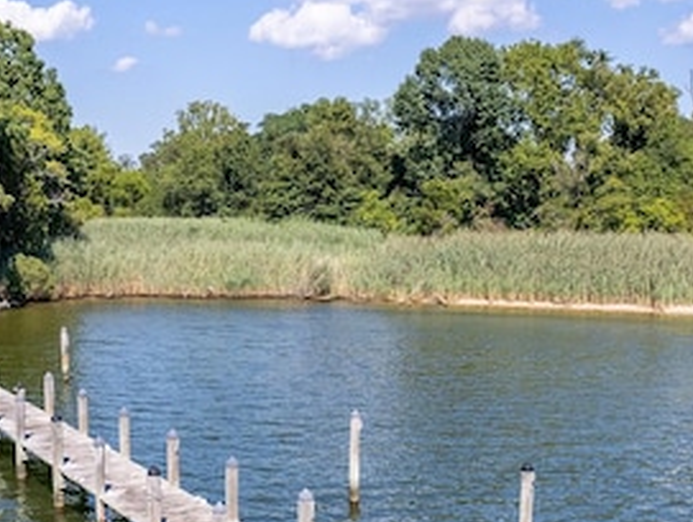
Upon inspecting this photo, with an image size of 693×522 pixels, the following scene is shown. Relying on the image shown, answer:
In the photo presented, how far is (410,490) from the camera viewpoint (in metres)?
26.9

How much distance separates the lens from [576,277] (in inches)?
2552

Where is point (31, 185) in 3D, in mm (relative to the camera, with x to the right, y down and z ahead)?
(-18324, -4404, 68229)

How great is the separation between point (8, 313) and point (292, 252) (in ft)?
60.3

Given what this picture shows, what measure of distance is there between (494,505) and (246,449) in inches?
296

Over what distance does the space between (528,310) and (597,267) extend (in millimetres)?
4520

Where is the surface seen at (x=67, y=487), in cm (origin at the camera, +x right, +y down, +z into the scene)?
(-656, 530, 2693)

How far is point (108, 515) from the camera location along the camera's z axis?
80.8 ft

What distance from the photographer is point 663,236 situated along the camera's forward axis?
68.0 metres

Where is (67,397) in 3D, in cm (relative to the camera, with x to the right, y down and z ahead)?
(-904, 441, 3740)

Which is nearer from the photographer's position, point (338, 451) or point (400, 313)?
point (338, 451)

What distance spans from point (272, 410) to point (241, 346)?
14.3 meters

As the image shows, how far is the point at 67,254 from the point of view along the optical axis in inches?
2802

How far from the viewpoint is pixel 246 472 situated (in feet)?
92.0

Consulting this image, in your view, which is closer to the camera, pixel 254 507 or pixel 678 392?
pixel 254 507

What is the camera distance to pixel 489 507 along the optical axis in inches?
1003

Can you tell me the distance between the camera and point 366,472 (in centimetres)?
2847

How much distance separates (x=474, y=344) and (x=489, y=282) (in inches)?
668

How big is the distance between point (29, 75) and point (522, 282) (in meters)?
34.0

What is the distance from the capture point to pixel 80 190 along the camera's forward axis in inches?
3013

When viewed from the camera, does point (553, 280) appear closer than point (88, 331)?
No

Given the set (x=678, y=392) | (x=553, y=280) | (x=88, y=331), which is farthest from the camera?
(x=553, y=280)

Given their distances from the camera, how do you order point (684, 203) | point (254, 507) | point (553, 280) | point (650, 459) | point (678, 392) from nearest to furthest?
point (254, 507) → point (650, 459) → point (678, 392) → point (553, 280) → point (684, 203)
